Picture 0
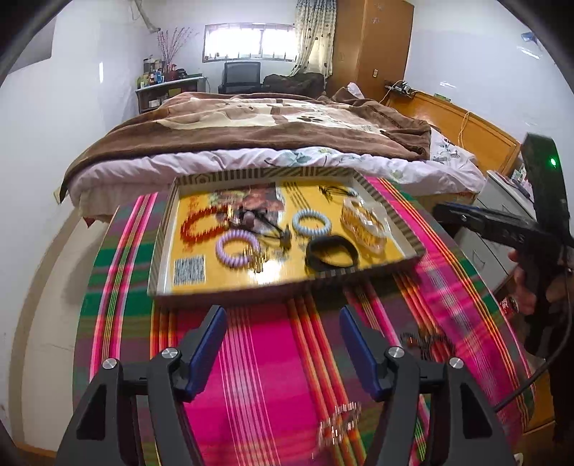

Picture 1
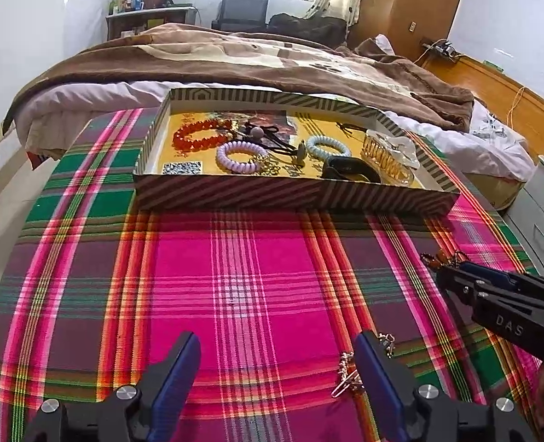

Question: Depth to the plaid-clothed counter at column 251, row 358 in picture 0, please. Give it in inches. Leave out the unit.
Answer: 7.0

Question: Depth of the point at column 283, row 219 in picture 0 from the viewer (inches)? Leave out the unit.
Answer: 12.1

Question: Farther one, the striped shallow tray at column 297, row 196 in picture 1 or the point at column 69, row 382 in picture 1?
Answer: striped shallow tray at column 297, row 196 in picture 1

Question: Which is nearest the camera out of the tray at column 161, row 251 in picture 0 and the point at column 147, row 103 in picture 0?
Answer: tray at column 161, row 251 in picture 0

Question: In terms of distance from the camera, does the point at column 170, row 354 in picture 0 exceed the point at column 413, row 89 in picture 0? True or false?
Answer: False.

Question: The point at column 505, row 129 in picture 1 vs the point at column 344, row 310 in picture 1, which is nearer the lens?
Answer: point at column 344, row 310 in picture 1

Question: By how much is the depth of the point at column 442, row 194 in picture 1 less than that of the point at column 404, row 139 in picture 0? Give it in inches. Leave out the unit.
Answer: 28.3

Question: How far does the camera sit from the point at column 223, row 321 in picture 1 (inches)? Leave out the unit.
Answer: 6.2

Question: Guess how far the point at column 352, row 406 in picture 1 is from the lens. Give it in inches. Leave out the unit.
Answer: 5.0

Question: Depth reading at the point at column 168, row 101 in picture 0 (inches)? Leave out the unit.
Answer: 48.1

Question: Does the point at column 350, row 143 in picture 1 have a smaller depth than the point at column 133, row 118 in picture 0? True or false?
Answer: True.

